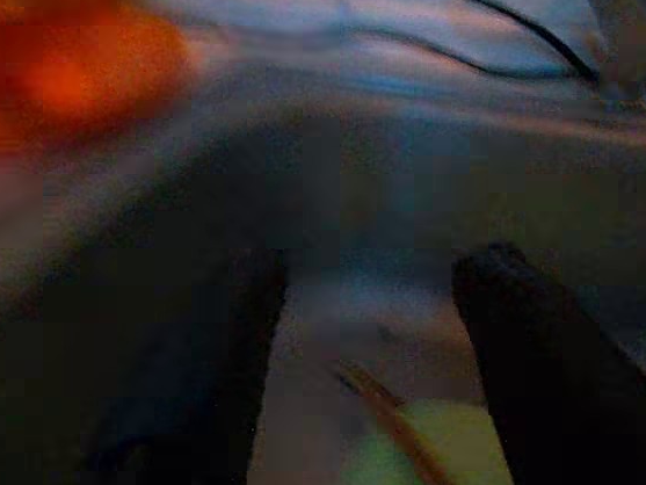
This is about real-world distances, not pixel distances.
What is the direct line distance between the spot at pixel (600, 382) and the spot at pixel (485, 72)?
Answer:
31.9 cm
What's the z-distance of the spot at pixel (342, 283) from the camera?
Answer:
34.1 cm
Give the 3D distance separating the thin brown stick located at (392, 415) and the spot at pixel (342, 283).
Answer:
9.7 cm
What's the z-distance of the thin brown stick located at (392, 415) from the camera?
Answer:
30.1 cm
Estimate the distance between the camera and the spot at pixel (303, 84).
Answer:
31.1 cm
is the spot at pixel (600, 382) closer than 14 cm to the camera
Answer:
Yes
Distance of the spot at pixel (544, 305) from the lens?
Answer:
7.3 cm
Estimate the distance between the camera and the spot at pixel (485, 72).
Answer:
33.2 cm
